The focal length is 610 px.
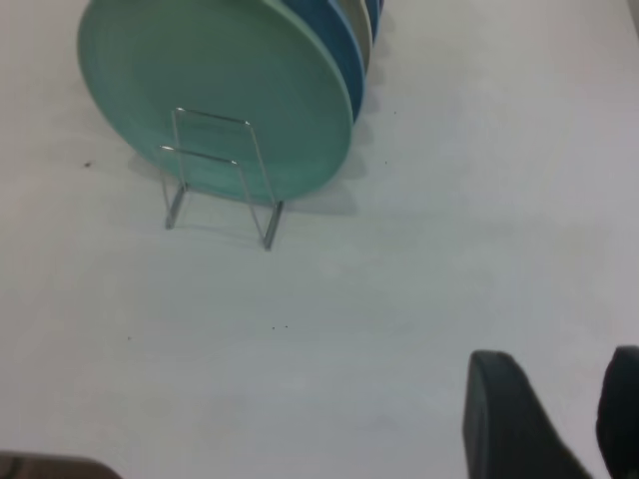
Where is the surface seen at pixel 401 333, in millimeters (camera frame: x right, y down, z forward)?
(65, 66, 450)

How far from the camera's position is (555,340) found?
0.445m

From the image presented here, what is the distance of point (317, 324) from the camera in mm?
454

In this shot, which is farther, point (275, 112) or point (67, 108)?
point (67, 108)

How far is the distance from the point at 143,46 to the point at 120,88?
4.9 centimetres

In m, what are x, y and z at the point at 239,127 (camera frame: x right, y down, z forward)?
(-0.057, -0.089, 0.461)

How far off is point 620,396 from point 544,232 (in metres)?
0.396

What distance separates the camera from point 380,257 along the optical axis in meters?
0.483

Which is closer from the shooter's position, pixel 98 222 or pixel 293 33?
pixel 293 33

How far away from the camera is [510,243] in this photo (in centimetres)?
48.8

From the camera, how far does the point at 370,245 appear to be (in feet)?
1.604

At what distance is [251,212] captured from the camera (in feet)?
1.668

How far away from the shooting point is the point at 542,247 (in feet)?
1.595

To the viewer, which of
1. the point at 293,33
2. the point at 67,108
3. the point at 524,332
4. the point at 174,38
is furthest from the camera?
the point at 67,108

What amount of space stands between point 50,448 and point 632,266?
0.445 metres

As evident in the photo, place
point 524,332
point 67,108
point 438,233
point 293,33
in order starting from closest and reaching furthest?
point 293,33, point 524,332, point 438,233, point 67,108

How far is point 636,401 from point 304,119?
346 millimetres

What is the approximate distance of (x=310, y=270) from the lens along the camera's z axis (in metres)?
0.478

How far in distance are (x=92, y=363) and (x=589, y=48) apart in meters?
0.537

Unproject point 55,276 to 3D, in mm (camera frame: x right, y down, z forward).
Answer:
(-203, 25, 480)

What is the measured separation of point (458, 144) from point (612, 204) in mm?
135

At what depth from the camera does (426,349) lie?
0.443 meters

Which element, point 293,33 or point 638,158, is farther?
point 638,158
